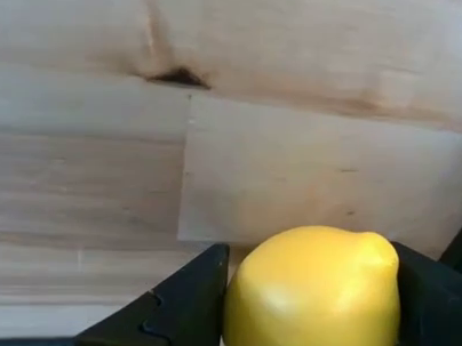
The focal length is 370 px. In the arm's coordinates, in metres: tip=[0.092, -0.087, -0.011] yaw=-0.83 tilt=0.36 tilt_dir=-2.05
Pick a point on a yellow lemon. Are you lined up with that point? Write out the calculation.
Yellow lemon: pixel (312, 307)
Going straight down, the gripper lands at: (310, 256)
Gap right in the picture ≈ -0.007 m
Gap up in the picture ≈ 0.016 m, after correcting for the viewing angle (in raw pixels, the point is below the landing spot)
Picture right, in the arm's axes = (cos(yaw), sin(yaw)) = (cos(-0.83), sin(-0.83)) = (0.675, -0.738)
Picture up, in the arm's axes = (-sin(yaw), cos(yaw)) = (0.738, 0.675)
Move = gap right × picture right + gap up × picture up = -0.007 × (0.675, -0.738) + 0.016 × (0.738, 0.675) = (0.007, 0.016) m
Target = tip + move = (0.092, -0.087) + (0.007, 0.016) = (0.099, -0.071) m
Length of the move = √(0.007² + 0.016²) = 0.017 m
Lined up (within 0.02 m)? 0.017 < 0.02, so yes
